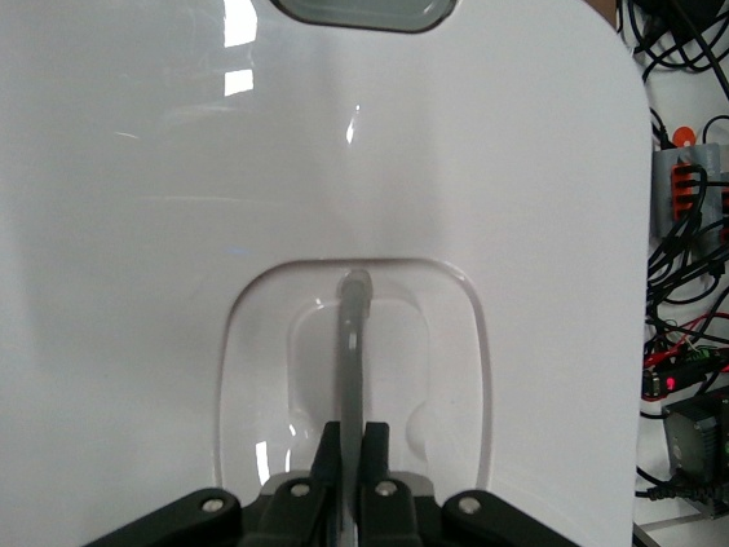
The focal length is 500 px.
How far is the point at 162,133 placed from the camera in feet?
0.517

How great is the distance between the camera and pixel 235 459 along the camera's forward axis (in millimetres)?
173

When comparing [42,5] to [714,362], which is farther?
[714,362]

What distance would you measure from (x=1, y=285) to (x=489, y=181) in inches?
6.19

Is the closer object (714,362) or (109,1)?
(109,1)

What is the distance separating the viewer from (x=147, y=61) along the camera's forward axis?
0.507 feet

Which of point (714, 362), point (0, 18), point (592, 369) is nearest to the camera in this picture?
point (0, 18)

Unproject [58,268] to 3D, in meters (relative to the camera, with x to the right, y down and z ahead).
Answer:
(-0.095, -0.002, 0.158)

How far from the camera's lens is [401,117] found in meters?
0.164

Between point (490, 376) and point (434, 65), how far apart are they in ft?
0.357

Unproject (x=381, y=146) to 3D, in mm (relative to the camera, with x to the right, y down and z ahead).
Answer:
(6, -41, 164)

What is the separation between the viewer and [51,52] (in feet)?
0.495

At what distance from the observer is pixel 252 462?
17.4 centimetres

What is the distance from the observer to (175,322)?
16.4 cm

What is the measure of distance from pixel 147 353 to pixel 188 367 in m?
0.013

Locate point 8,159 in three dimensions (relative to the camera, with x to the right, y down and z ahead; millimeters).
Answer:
(-105, -34, 152)

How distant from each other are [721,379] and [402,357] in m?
0.577

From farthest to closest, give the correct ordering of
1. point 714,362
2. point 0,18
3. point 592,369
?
point 714,362 → point 592,369 → point 0,18

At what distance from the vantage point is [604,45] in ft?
0.555

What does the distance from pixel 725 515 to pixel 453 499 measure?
0.690 meters

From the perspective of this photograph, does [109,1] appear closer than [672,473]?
Yes

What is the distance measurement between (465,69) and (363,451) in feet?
0.411

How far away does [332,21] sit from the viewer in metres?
0.156
